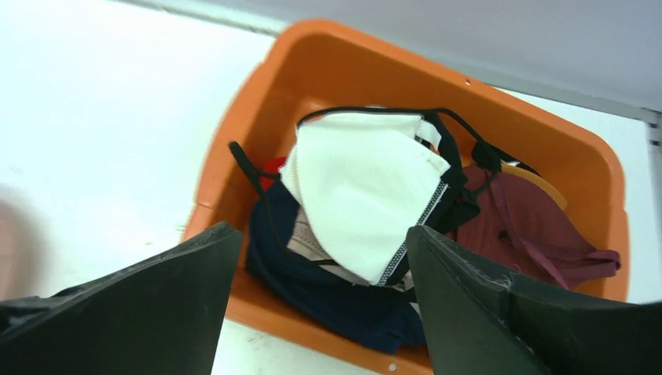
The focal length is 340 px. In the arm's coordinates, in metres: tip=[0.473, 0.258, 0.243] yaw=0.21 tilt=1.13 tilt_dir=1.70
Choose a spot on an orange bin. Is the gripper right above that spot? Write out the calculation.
Orange bin: at (258, 101)
Where the gripper would land: (296, 249)
Gap right in the picture ≈ -0.038 m
Gap up in the picture ≈ 0.125 m
Picture right, in the arm's axes = (cos(yaw), sin(yaw)) = (cos(0.21), sin(0.21)) = (0.978, 0.208)
Picture up, in the arm's axes = (-sin(yaw), cos(yaw)) = (-0.208, 0.978)
Move = gap right · picture right + gap up · picture up = -0.038 · (0.978, 0.208) + 0.125 · (-0.208, 0.978) = (-0.063, 0.114) m
New position = tip + move = (0.473, 0.258) + (-0.063, 0.114) = (0.410, 0.372) m
Length of the move = √((-0.063)² + 0.114²) = 0.130 m
Lined up (within 0.02 m)? 0.130 ≥ 0.02, so no
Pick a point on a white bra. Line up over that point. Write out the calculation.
White bra: at (363, 183)
Where the gripper would land: (296, 249)
Gap right in the picture ≈ 0.053 m
Gap up in the picture ≈ 0.054 m
Picture right, in the arm's axes = (cos(yaw), sin(yaw)) = (cos(0.21), sin(0.21)) = (0.978, 0.208)
Picture up, in the arm's axes = (-sin(yaw), cos(yaw)) = (-0.208, 0.978)
Move = gap right · picture right + gap up · picture up = 0.053 · (0.978, 0.208) + 0.054 · (-0.208, 0.978) = (0.041, 0.064) m
New position = tip + move = (0.473, 0.258) + (0.041, 0.064) = (0.514, 0.322) m
Length of the move = √(0.041² + 0.064²) = 0.076 m
Already lined up (within 0.02 m)? 0.076 ≥ 0.02, so no
